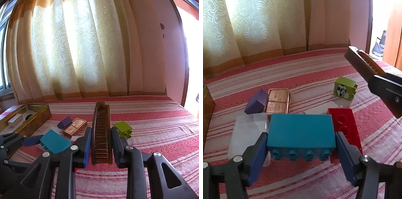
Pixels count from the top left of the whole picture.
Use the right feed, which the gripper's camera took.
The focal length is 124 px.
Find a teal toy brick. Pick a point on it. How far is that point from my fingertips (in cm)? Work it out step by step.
Where the fingertips would meet: at (301, 134), depth ≈ 13.1 cm
Teal toy brick: at (300, 128), depth ≈ 11.3 cm
Forward = object depth - fingertip depth = 11.3 - 13.1 = -1.8 cm
Right of the fingertips ≈ -0.1 cm
Down from the fingertips ≈ -1.1 cm
Straight-line distance = sqrt(forward^2 + right^2 + down^2) = sqrt((-1.8)^2 + (-0.1)^2 + (-1.1)^2) = 2.1 cm
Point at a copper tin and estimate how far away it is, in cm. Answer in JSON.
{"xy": [277, 100], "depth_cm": 21.2}
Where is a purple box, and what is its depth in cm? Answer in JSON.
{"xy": [256, 100], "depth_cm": 18.5}
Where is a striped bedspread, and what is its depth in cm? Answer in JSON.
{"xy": [305, 186], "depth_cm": 11.6}
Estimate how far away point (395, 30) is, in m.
0.946
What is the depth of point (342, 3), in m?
0.387
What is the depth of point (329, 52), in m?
0.480
